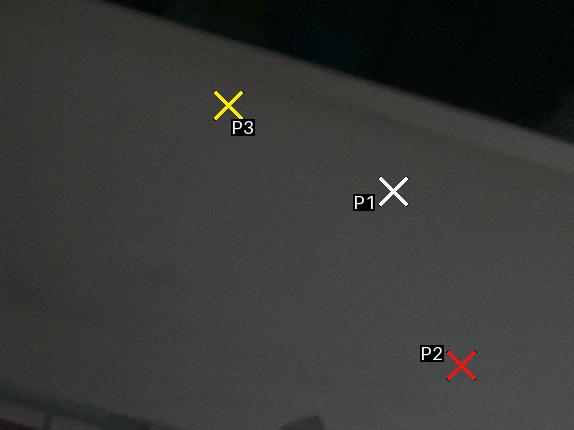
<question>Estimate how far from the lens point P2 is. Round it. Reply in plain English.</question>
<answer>66 cm or so.</answer>
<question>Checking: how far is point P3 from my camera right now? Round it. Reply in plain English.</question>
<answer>Approximately 61 cm.</answer>
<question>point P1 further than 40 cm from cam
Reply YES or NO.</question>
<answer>YES.</answer>
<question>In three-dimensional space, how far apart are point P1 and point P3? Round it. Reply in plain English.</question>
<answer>Around 16 cm.</answer>
